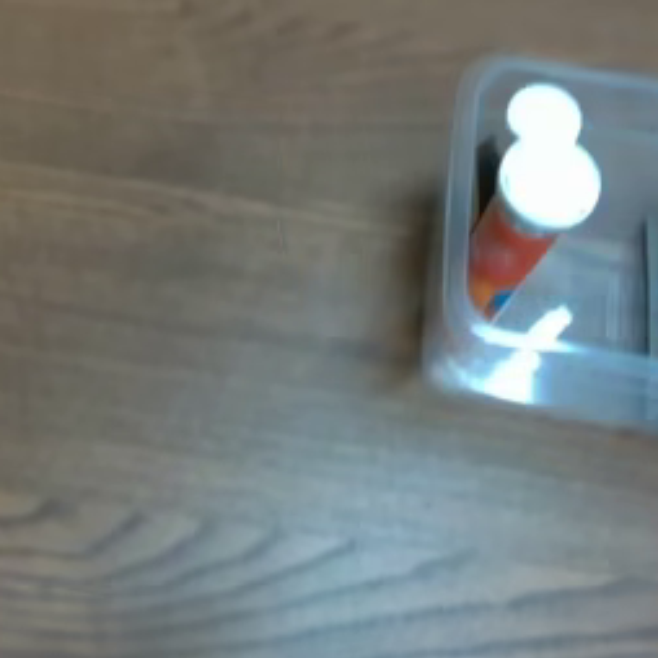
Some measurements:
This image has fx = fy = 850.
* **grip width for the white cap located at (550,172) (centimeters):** 3
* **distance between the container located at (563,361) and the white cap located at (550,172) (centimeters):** 7
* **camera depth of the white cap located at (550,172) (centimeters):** 29
